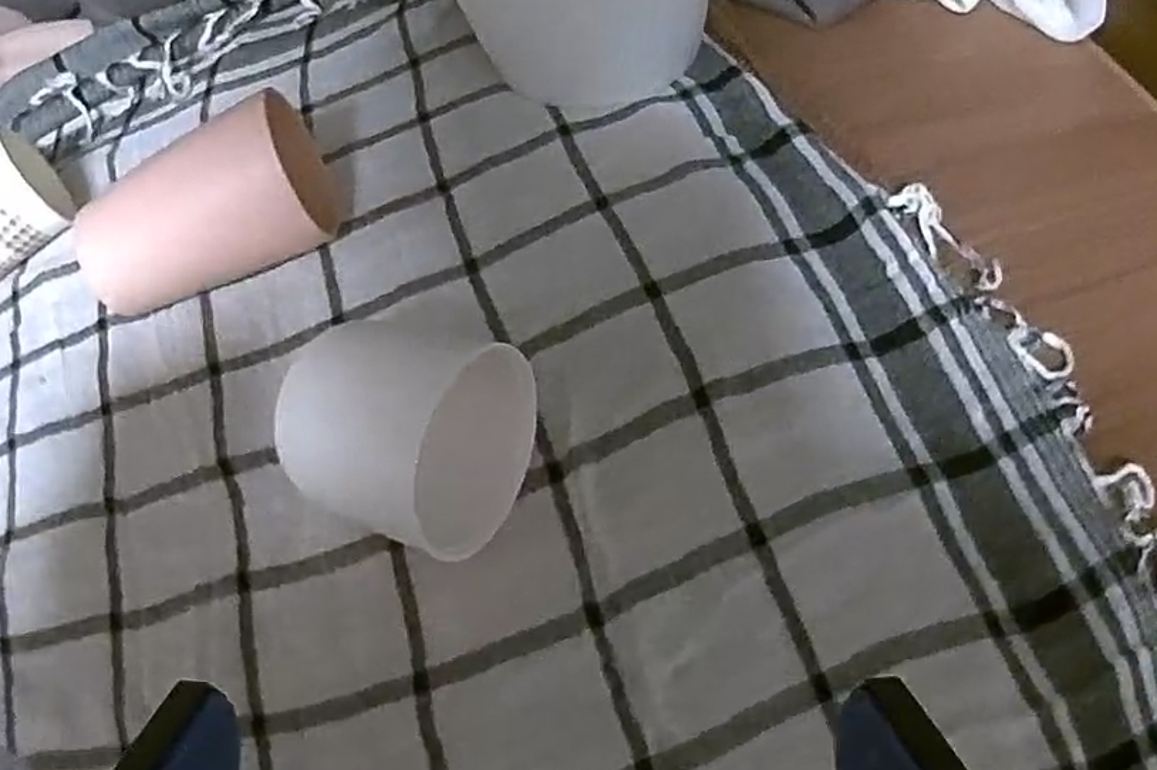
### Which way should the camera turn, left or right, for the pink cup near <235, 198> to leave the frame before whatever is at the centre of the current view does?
right

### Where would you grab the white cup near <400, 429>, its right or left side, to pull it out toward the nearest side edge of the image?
left

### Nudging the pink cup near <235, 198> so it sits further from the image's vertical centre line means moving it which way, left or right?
left

